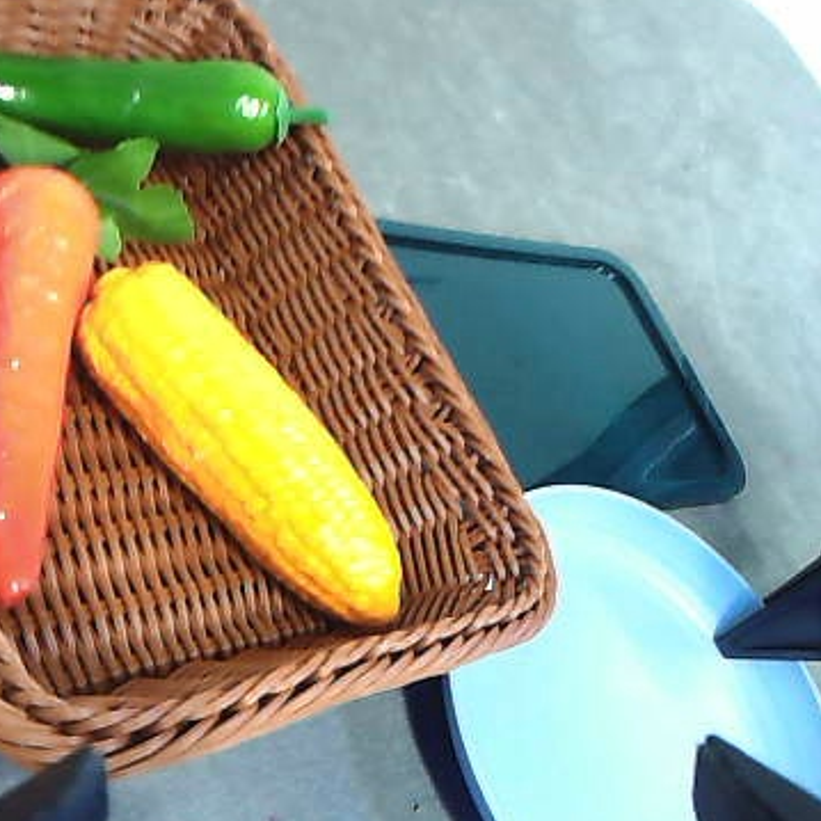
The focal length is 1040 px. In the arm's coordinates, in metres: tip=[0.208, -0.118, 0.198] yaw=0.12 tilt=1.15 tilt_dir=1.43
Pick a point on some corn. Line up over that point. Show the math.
Corn: at (238, 440)
Where the gripper would land: below the picture
Offset right in the picture ≈ 0.009 m
Offset up in the picture ≈ 0.165 m
Picture right, in the arm's axes = (cos(yaw), sin(yaw)) = (cos(0.12), sin(0.12)) = (0.993, 0.120)
Picture up, in the arm's axes = (-sin(yaw), cos(yaw)) = (-0.120, 0.993)
Move = offset right * picture right + offset up * picture up = 0.009 * (0.993, 0.120) + 0.165 * (-0.120, 0.993) = (-0.011, 0.165) m
Goal = tip + move = (0.208, -0.118) + (-0.011, 0.165) = (0.197, 0.047) m
Distance to move = sqrt((-0.011)^2 + 0.165^2) = 0.165 m
Lined up before the move (within 0.02 m)? 0.165 >= 0.02, so no
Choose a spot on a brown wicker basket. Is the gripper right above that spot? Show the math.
Brown wicker basket: at (501, 570)
Where the gripper would land: below the picture
Offset right in the picture ≈ 0.105 m
Offset up in the picture ≈ 0.156 m
Picture right, in the arm's axes = (cos(yaw), sin(yaw)) = (cos(0.12), sin(0.12)) = (0.993, 0.120)
Picture up, in the arm's axes = (-sin(yaw), cos(yaw)) = (-0.120, 0.993)
Move = offset right * picture right + offset up * picture up = 0.105 * (0.993, 0.120) + 0.156 * (-0.120, 0.993) = (0.086, 0.168) m
Goal = tip + move = (0.208, -0.118) + (0.086, 0.168) = (0.294, 0.050) m
Distance to move = sqrt(0.086^2 + 0.168^2) = 0.189 m
Lined up (within 0.02 m)? 0.189 >= 0.02, so no
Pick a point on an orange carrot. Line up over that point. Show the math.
Orange carrot: at (24, 360)
Where the gripper would land: below the picture
Offset right in the picture ≈ -0.054 m
Offset up in the picture ≈ 0.171 m
Picture right, in the arm's axes = (cos(yaw), sin(yaw)) = (cos(0.12), sin(0.12)) = (0.993, 0.120)
Picture up, in the arm's axes = (-sin(yaw), cos(yaw)) = (-0.120, 0.993)
Move = offset right * picture right + offset up * picture up = -0.054 * (0.993, 0.120) + 0.171 * (-0.120, 0.993) = (-0.074, 0.163) m
Goal = tip + move = (0.208, -0.118) + (-0.074, 0.163) = (0.134, 0.045) m
Distance to move = sqrt((-0.074)^2 + 0.163^2) = 0.179 m
Lined up before the move (within 0.02 m)? 0.179 >= 0.02, so no
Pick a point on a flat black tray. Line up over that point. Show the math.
Flat black tray: at (570, 360)
Where the gripper would land: below the picture
Offset right in the picture ≈ 0.191 m
Offset up in the picture ≈ 0.353 m
Picture right, in the arm's axes = (cos(yaw), sin(yaw)) = (cos(0.12), sin(0.12)) = (0.993, 0.120)
Picture up, in the arm's axes = (-sin(yaw), cos(yaw)) = (-0.120, 0.993)
Move = offset right * picture right + offset up * picture up = 0.191 * (0.993, 0.120) + 0.353 * (-0.120, 0.993) = (0.147, 0.373) m
Goal = tip + move = (0.208, -0.118) + (0.147, 0.373) = (0.355, 0.255) m
Distance to move = sqrt(0.147^2 + 0.373^2) = 0.401 m
Lined up before the move (within 0.02 m)? 0.401 >= 0.02, so no
